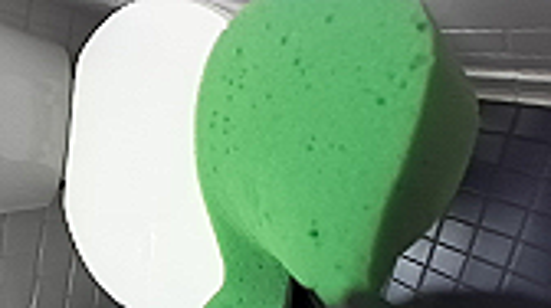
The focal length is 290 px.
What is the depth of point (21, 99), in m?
0.499
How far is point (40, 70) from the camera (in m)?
0.520
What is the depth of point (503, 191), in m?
0.477
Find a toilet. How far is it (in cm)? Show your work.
Pixel: (34, 70)
Edge pixels: (34, 37), (34, 208)
Apparent size = 208 - 37 = 171 px
Physical size ≈ 32.7 cm
Depth = focal length × physical size / apparent size = 290 × 32.7 / 171 = 55.5 cm
